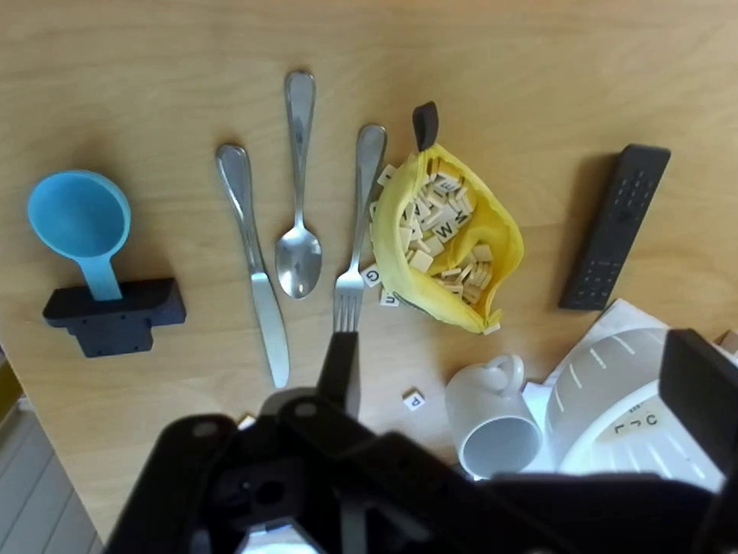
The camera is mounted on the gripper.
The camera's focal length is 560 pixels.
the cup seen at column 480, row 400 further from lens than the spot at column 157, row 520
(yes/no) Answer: yes
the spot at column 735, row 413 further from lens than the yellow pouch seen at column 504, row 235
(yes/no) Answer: no
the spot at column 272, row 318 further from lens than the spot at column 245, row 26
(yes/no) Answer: yes
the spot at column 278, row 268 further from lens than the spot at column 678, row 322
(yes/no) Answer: no
